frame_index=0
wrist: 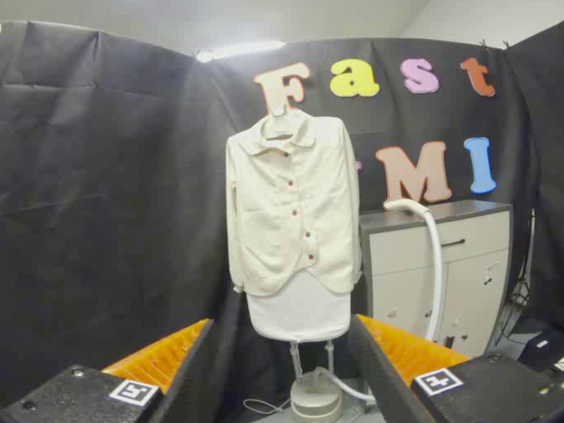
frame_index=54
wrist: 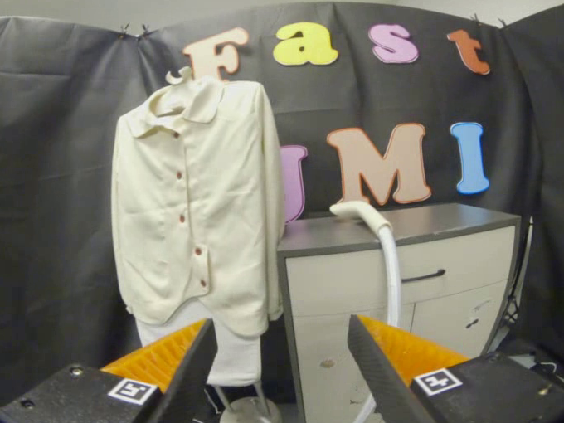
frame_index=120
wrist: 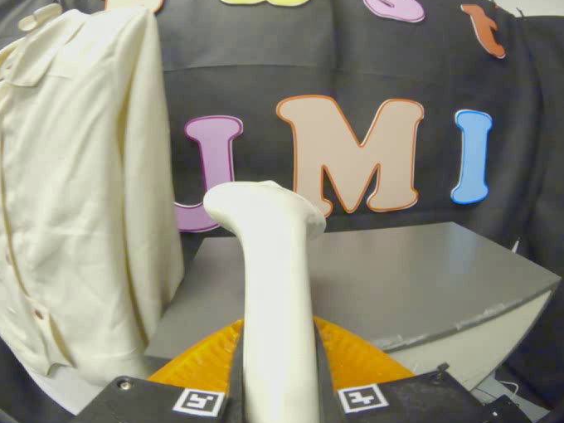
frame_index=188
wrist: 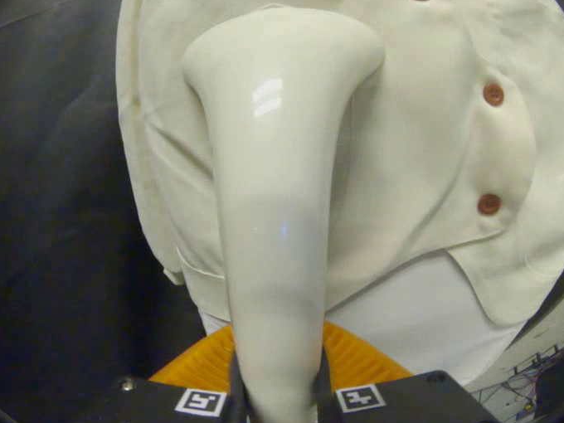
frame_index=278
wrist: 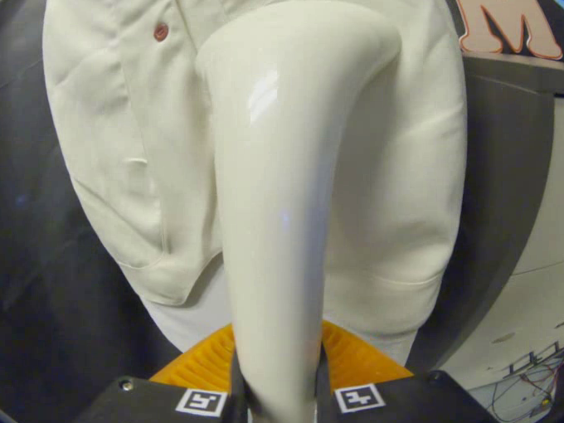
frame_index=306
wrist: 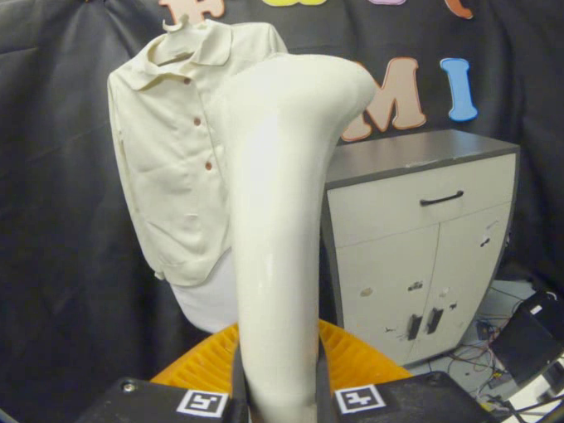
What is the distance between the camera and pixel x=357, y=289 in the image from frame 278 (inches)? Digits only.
7.0
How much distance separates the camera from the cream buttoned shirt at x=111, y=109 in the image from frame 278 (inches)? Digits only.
7.1
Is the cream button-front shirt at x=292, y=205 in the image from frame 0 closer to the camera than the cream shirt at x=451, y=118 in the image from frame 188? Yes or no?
no
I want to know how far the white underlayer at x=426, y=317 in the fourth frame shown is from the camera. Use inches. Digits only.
7.3
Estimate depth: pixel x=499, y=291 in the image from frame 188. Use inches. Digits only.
6.1
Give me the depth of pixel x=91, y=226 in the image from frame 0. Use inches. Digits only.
23.9
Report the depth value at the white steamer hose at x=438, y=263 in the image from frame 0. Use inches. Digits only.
26.5
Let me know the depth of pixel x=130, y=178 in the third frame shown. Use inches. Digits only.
8.6
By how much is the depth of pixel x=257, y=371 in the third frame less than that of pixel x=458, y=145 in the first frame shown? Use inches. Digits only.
37.3
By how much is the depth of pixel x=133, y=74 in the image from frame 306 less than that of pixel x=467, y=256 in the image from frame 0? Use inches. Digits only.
10.1
